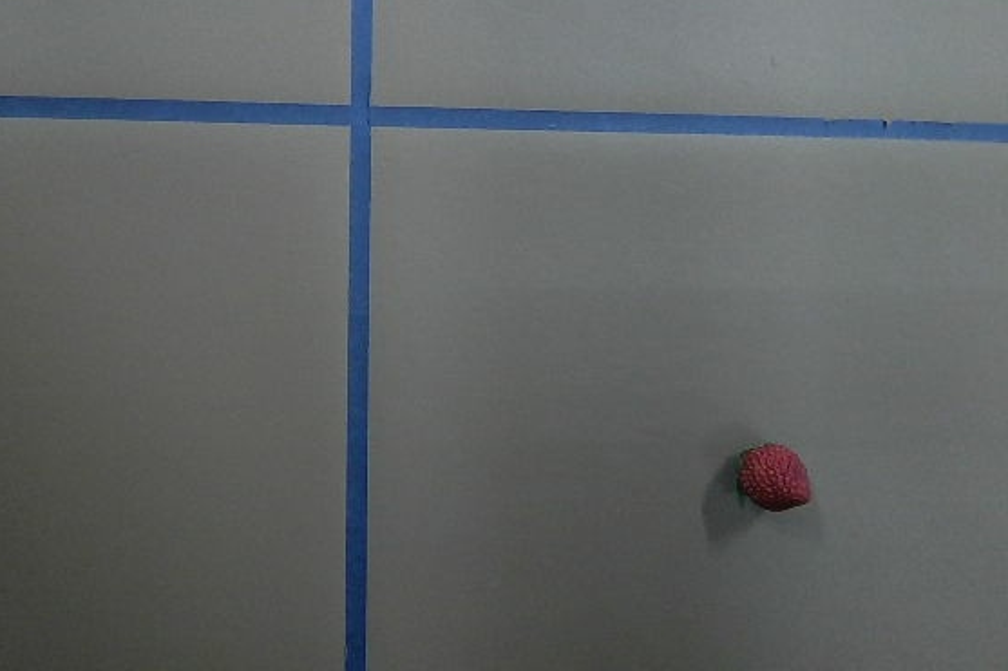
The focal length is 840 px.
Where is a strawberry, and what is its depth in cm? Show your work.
Pixel: (773, 472)
Endpoints: (774, 444), (774, 510)
Size in the image = 510 − 444 = 66 px
Real size ≈ 3.0 cm
Depth = focal length × real size / size in the image = 840 × 3.0 / 66 = 38.2 cm
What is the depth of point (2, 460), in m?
0.380
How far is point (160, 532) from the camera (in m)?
0.386
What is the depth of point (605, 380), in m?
0.409
